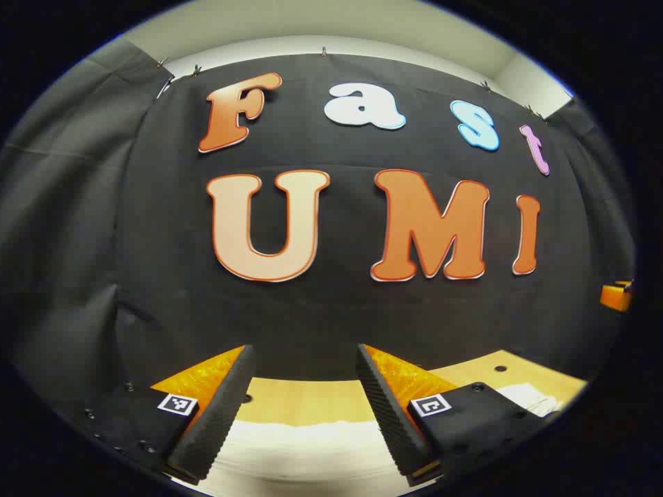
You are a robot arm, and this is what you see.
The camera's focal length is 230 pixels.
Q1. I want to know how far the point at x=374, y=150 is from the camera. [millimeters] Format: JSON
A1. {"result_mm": 600}

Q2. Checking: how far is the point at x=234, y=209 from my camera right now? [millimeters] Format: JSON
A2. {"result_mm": 582}

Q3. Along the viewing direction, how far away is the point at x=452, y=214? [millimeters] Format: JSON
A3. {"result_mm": 603}

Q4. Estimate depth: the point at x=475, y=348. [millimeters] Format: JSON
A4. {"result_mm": 621}

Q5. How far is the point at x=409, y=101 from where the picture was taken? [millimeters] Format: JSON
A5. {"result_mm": 611}

